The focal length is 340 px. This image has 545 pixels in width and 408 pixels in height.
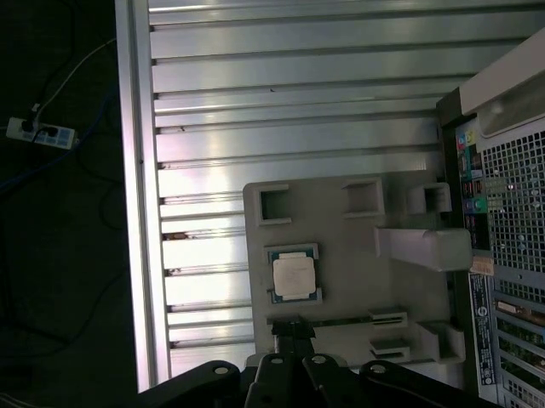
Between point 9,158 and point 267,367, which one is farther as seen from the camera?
point 9,158

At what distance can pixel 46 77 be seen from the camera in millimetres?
1188

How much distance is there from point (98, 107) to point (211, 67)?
995 mm

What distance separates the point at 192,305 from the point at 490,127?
350 mm

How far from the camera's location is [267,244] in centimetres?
36.6

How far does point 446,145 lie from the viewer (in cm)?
36.5

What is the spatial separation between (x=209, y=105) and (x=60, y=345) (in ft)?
3.906

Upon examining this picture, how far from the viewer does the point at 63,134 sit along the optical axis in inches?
45.72

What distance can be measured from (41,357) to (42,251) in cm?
37.0

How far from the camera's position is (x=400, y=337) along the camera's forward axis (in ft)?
1.204

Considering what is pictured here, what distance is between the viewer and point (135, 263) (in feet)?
1.207

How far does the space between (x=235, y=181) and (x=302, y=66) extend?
152 millimetres

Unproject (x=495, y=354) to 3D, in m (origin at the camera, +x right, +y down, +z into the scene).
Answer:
(0.238, 0.156, 0.356)

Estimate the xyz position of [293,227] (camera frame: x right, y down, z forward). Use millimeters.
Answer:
(23, 21, 368)

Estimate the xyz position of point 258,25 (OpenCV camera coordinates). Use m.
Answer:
(-0.016, -0.209, 0.383)

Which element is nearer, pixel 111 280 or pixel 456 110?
pixel 456 110

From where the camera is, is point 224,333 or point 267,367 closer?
point 267,367

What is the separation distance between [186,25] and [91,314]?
3.646 feet

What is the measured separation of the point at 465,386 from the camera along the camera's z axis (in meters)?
0.365

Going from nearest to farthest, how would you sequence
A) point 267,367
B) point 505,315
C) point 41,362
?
1. point 267,367
2. point 505,315
3. point 41,362

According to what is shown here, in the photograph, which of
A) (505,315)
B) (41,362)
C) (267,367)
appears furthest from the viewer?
(41,362)

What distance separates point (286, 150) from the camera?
14.88 inches

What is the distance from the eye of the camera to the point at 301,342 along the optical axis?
0.139m
